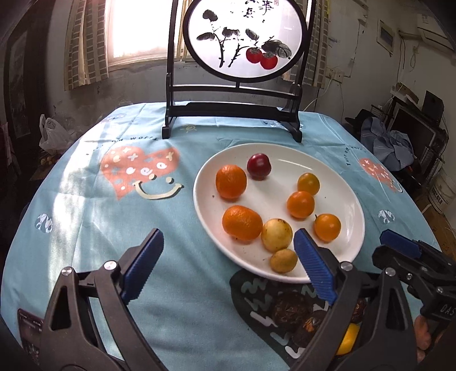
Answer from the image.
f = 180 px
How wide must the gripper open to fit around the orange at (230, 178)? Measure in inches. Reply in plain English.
The breadth of the orange at (230, 178) is about 1.7 in.

